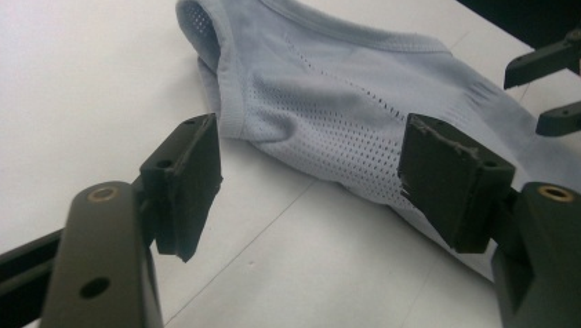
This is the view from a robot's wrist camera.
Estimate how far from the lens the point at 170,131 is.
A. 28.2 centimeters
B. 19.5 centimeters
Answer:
B
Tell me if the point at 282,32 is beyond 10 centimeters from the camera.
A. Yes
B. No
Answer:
A
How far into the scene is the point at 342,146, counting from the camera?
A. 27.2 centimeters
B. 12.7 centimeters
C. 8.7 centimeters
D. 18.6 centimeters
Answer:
D
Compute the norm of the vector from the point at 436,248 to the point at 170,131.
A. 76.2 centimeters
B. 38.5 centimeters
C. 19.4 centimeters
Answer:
C
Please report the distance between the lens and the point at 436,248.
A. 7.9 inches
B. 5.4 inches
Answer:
A
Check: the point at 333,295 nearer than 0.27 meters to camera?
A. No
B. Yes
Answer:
B
